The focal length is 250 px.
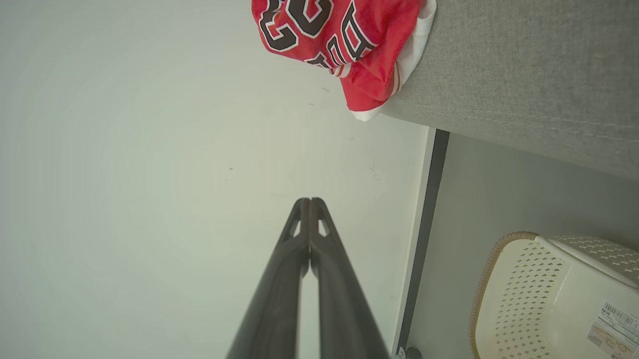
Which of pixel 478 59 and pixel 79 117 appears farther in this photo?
pixel 79 117

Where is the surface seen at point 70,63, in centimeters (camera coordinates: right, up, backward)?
(-52.3, 28.4, -47.6)

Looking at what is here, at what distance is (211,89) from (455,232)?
71.5cm

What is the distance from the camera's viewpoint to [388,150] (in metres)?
0.651

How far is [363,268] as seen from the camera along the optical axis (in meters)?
0.813

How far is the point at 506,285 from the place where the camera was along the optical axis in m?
0.411

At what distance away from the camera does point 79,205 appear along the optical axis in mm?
599

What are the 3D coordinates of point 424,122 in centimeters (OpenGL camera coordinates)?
(12.6, 9.2, -29.4)

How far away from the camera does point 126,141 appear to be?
556 millimetres

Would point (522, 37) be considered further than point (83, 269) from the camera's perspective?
No

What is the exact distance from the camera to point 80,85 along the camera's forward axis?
0.496 meters

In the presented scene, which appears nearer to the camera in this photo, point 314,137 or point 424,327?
point 314,137

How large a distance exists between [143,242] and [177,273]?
13.5cm

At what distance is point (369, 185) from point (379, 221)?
0.418 ft

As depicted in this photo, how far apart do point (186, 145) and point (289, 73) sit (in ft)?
0.975

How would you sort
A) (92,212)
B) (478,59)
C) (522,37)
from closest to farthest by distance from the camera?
1. (522,37)
2. (478,59)
3. (92,212)

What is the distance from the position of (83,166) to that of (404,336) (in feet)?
3.857

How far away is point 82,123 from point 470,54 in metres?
0.739

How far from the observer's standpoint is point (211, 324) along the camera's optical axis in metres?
0.829

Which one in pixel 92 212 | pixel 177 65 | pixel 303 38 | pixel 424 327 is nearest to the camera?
pixel 303 38

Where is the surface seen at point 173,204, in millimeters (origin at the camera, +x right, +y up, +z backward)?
(-384, -15, -635)

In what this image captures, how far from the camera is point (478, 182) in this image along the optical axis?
581 mm

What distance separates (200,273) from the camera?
733mm
